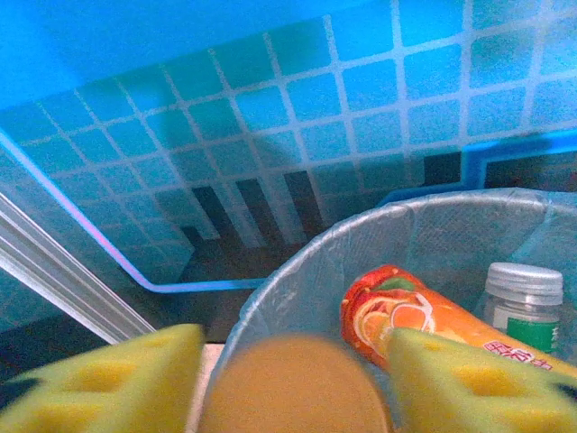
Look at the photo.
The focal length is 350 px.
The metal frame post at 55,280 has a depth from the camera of 406 millimeters.
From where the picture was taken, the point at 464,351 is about 74 millimeters away.
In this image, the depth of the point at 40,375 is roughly 64 millimeters.
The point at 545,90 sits 212 millimeters from the camera.
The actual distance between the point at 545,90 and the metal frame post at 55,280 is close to 495 millimeters.
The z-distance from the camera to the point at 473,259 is 240 millimeters.
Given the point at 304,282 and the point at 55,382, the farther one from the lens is the point at 304,282.
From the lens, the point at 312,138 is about 258 millimeters away.
